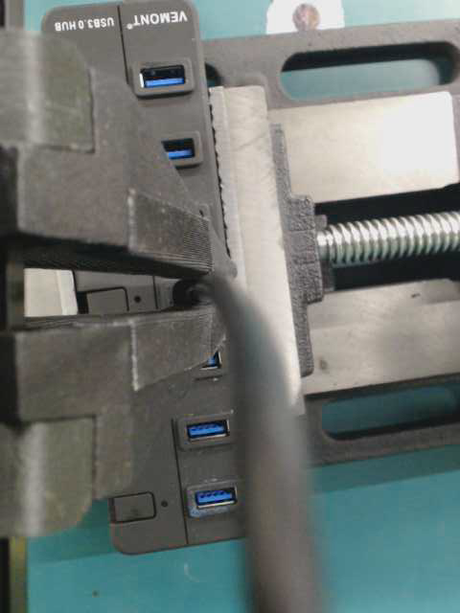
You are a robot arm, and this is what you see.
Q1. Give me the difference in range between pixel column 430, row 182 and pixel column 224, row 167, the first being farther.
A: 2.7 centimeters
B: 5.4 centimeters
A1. A

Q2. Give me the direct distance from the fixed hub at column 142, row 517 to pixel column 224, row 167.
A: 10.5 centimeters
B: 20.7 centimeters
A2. A

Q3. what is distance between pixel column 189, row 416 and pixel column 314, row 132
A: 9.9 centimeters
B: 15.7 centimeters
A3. A

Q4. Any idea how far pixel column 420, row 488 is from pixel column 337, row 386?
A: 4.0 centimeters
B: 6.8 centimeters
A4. B

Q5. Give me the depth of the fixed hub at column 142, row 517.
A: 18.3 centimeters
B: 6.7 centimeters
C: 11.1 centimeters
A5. A

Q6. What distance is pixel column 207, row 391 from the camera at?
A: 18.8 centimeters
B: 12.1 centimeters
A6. A

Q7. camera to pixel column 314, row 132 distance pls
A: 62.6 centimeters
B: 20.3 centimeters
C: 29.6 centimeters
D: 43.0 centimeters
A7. B

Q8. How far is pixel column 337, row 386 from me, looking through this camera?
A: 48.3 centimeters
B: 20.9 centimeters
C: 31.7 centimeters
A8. B

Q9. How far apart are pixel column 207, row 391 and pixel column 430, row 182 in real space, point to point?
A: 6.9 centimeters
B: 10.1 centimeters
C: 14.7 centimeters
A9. B

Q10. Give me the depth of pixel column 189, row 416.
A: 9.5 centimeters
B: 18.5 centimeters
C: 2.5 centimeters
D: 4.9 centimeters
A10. B

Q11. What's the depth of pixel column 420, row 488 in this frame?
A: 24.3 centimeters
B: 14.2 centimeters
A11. A

